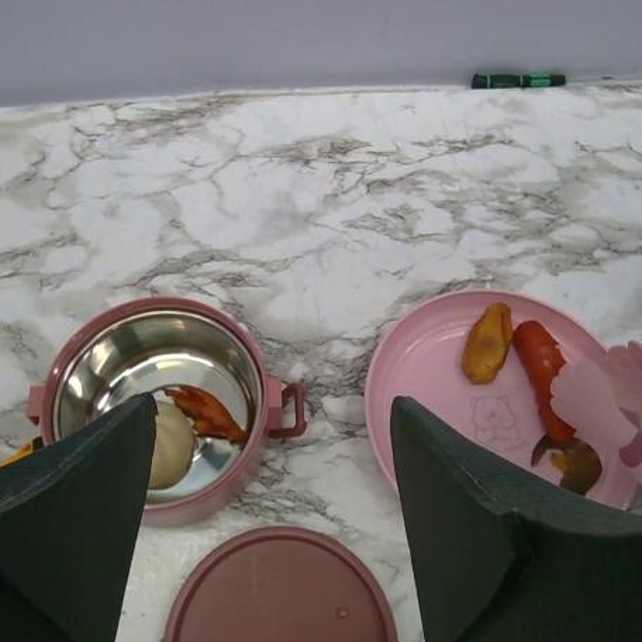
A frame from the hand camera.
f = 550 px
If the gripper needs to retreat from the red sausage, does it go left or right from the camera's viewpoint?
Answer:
left
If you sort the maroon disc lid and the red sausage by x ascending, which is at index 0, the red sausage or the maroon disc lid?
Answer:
the maroon disc lid
